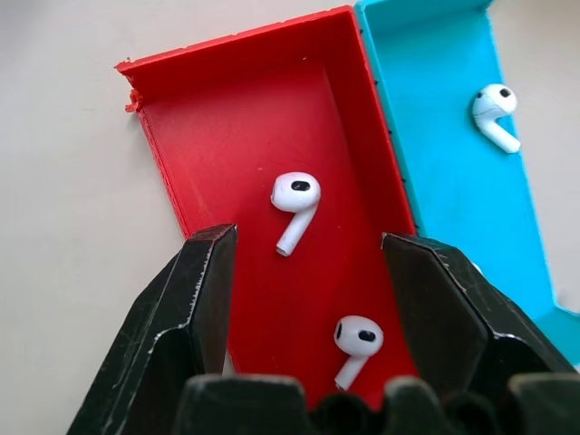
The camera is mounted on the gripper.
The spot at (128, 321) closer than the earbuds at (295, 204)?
yes
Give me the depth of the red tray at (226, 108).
about 0.133 m
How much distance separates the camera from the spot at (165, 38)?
about 0.131 m
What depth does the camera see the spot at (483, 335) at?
about 0.060 m
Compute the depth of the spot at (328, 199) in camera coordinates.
about 0.142 m
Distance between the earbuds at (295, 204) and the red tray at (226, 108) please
about 0.045 m
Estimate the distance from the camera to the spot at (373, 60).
about 0.117 m
